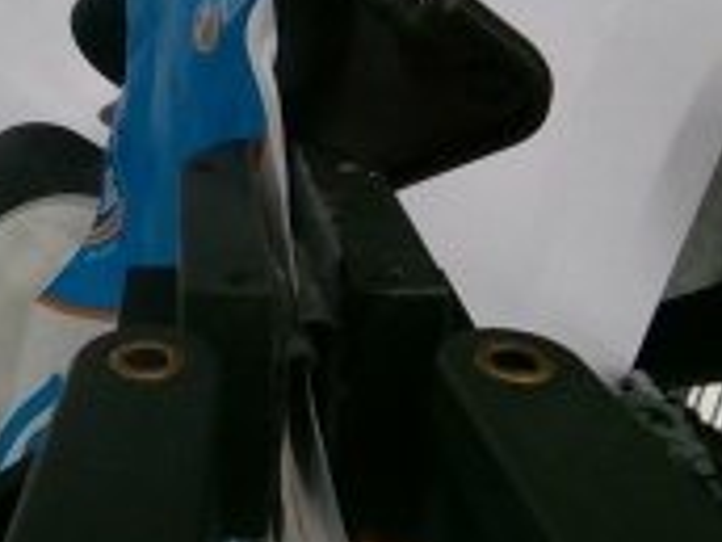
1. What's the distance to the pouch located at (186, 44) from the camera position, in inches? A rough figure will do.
5 in
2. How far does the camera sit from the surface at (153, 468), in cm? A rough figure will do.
6 cm
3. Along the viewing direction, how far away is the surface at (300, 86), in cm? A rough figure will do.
17 cm
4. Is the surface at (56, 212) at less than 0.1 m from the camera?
no
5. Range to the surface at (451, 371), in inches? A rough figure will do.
3 in
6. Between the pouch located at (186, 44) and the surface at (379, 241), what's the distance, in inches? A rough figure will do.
2 in
